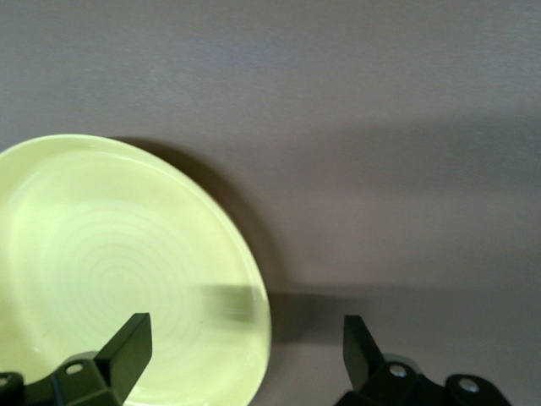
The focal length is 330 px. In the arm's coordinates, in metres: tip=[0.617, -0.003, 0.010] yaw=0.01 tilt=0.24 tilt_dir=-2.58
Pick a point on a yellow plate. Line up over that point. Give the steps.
Yellow plate: at (111, 271)
Going straight down, the gripper lands at: (252, 319)
Offset right in the image ~ -0.083 m
Offset up in the image ~ 0.018 m
Image right, in the arm's axes = (cos(yaw), sin(yaw)) = (cos(0.01), sin(0.01)) = (1.000, 0.010)
Image up, in the arm's axes = (-sin(yaw), cos(yaw)) = (-0.010, 1.000)
Move = offset right * image right + offset up * image up = -0.083 * (1.000, 0.010) + 0.018 * (-0.010, 1.000) = (-0.083, 0.017) m
Goal = tip + move = (0.617, -0.003) + (-0.083, 0.017) = (0.534, 0.014) m
Length of the move = sqrt((-0.083)**2 + 0.017**2) = 0.085 m
Lined up already (within 0.02 m)? 0.085 >= 0.02, so no
